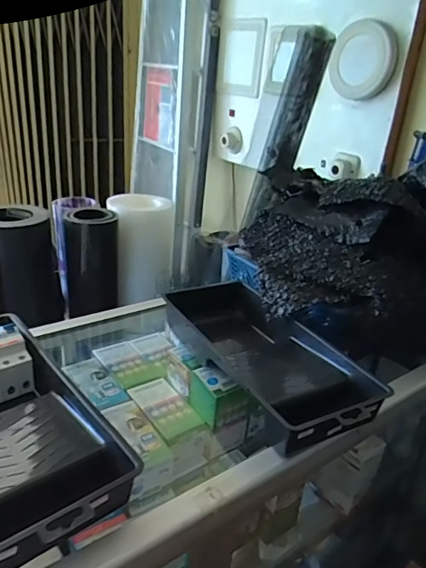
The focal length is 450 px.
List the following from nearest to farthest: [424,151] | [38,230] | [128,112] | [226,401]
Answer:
[226,401]
[424,151]
[38,230]
[128,112]

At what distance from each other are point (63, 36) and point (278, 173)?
6.322ft

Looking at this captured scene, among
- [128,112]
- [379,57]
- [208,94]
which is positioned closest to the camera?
[379,57]

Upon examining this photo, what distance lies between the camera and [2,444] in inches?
16.80

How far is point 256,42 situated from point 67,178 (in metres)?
1.399

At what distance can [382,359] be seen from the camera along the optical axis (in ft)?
2.642

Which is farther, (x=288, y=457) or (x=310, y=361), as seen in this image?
(x=310, y=361)

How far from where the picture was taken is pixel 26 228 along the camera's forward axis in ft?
4.631

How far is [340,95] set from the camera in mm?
1424

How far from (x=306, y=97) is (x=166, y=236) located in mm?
867

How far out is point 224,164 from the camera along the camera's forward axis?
207.2 cm

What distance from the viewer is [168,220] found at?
1.720 m

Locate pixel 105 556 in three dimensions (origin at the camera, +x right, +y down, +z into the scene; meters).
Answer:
(-0.097, 0.244, 0.405)

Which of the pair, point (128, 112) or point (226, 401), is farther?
point (128, 112)

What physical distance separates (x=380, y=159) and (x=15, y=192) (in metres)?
1.909

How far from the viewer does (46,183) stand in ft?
8.444

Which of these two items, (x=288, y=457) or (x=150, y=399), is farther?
(x=150, y=399)

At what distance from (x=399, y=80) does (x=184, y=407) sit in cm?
115.3

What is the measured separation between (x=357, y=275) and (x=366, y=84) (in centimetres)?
93.9

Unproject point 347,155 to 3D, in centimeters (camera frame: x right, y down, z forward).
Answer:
(43.2, -41.2, 144.9)

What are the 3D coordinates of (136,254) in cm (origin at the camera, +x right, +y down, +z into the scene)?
(-28.1, -10.9, 166.3)

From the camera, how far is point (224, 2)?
1813mm

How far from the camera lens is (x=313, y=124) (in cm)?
151.6
